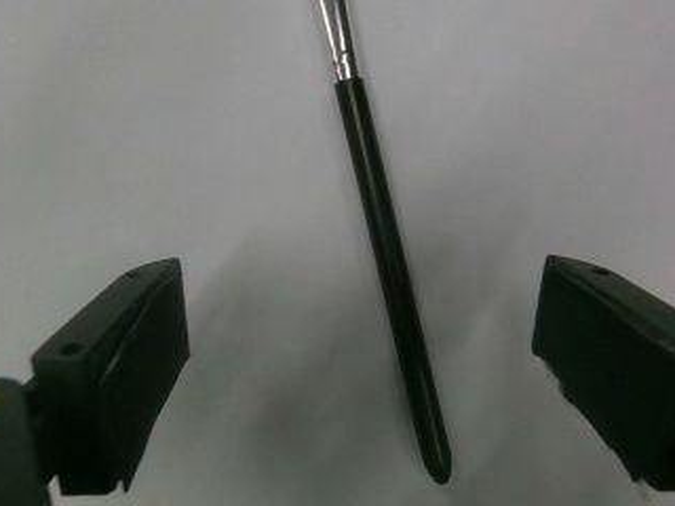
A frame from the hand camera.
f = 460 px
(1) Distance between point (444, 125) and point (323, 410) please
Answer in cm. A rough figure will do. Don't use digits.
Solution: eight centimetres
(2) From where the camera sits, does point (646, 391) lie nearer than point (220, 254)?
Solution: yes
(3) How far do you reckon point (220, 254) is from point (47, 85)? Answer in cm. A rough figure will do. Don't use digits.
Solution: seven centimetres
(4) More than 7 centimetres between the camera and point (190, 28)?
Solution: yes
